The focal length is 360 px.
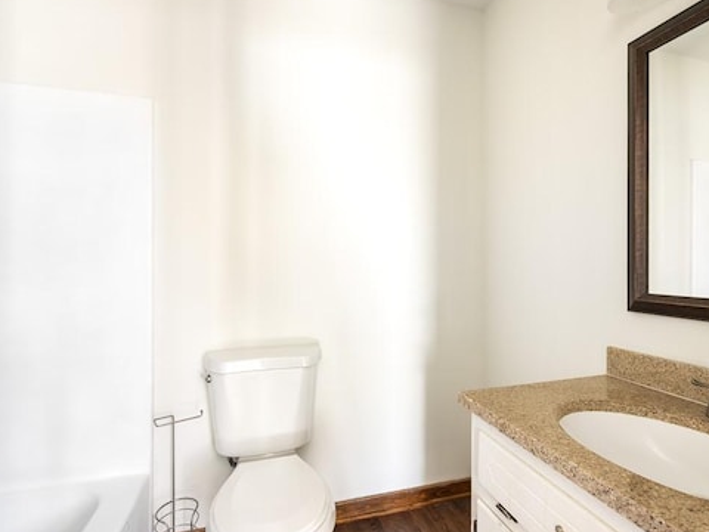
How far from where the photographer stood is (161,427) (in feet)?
4.70

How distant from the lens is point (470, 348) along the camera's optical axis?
1811 mm

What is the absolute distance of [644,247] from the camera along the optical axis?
1054mm

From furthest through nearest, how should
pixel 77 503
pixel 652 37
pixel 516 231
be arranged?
pixel 516 231 → pixel 77 503 → pixel 652 37

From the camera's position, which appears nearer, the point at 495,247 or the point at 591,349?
the point at 591,349

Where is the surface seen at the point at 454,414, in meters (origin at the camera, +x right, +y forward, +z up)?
(0.51, 1.80, -0.76)

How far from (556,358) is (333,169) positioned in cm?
122

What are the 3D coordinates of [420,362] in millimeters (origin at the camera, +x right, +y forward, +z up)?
(324, 1734, -477)

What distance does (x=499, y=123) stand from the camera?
1710 millimetres

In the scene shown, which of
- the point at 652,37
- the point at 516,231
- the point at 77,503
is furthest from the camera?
the point at 516,231

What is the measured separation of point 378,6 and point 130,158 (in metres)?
1.30

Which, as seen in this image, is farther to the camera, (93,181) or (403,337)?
(403,337)

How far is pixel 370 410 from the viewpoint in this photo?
1.67m

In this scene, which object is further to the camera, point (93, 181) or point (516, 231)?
point (516, 231)

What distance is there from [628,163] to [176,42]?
1.72 meters

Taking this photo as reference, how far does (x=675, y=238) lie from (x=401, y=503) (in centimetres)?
156

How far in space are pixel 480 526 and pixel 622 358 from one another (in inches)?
26.8

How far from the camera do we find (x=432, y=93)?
5.75 feet

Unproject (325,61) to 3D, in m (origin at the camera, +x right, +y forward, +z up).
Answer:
(-0.13, 1.61, 0.92)

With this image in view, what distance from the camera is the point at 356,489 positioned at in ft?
5.42

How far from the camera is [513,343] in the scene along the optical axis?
1.63m

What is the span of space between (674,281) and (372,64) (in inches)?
57.1

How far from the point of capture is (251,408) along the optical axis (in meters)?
1.38
